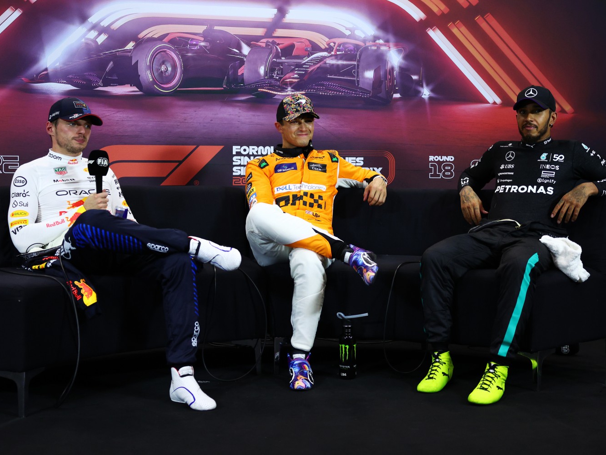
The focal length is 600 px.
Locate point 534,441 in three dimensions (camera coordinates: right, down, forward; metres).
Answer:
(0.72, 0.67, 1.88)

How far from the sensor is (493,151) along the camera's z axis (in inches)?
119

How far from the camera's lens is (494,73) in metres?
4.18

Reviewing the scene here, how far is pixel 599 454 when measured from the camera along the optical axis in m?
1.77

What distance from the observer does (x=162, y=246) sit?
2.31 meters

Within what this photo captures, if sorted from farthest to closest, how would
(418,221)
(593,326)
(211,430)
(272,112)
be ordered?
(272,112) > (418,221) > (593,326) > (211,430)

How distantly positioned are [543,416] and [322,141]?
227 centimetres

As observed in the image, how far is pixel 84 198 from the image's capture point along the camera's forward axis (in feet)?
8.93

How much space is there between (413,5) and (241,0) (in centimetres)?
116

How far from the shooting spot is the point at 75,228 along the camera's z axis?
7.48ft

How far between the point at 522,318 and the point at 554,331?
0.21 m

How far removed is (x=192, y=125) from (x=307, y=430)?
2294 mm

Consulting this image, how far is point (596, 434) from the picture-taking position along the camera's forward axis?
1.93 meters

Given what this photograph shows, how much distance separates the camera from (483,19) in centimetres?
417

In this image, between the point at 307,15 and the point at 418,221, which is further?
the point at 307,15

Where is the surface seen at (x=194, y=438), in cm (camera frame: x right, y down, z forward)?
(-34, 67, 191)

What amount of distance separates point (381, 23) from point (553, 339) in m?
2.41

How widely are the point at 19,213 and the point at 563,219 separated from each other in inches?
93.2

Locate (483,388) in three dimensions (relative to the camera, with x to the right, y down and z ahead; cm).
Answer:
(69, 61, 230)

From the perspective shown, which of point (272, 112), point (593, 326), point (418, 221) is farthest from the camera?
point (272, 112)

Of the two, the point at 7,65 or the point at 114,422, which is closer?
the point at 114,422

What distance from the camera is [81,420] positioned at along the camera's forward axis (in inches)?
82.3
